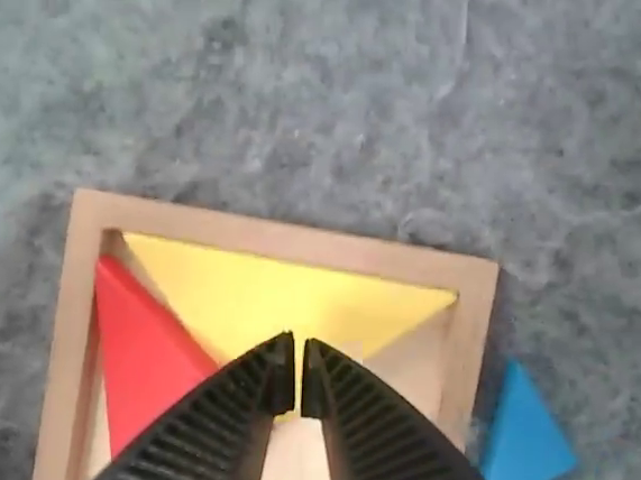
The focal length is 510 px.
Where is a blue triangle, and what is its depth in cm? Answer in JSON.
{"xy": [530, 453], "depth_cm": 14.5}
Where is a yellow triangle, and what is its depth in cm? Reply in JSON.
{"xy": [235, 300], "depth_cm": 14.6}
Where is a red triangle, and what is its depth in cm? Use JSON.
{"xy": [153, 361], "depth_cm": 14.6}
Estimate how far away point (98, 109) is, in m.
0.154
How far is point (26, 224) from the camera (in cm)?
15.5
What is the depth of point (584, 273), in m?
0.149
